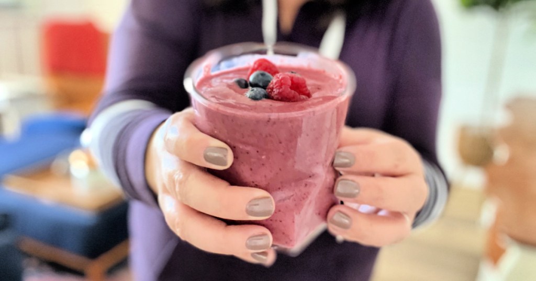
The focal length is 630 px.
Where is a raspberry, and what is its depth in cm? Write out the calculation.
Position in the image: (288, 88)
Edge pixels: (268, 86), (310, 92)
Size in the image = sqrt((310 - 268)^2 + (92 - 86)^2) = 42 px
Real size ≈ 2.1 cm
Distance = focal length * real size / size in the image = 630 * 2.1 / 42 = 31.5 cm
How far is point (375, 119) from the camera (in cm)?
44.0
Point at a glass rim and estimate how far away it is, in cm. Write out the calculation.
Position in the image: (263, 50)
Edge pixels: (186, 69), (355, 76)
Size in the image = sqrt((355 - 186)^2 + (76 - 69)^2) = 169 px
Real size ≈ 10.0 cm
Distance = focal length * real size / size in the image = 630 * 10.0 / 169 = 37.3 cm
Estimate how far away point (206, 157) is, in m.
0.309
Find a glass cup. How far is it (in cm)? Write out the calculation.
Position in the image: (278, 139)
Edge pixels: (243, 44), (314, 237)
Size in the image = sqrt((314 - 243)^2 + (237 - 44)^2) = 206 px
Real size ≈ 10.5 cm
Distance = focal length * real size / size in the image = 630 * 10.5 / 206 = 32.1 cm
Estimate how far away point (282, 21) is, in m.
0.443
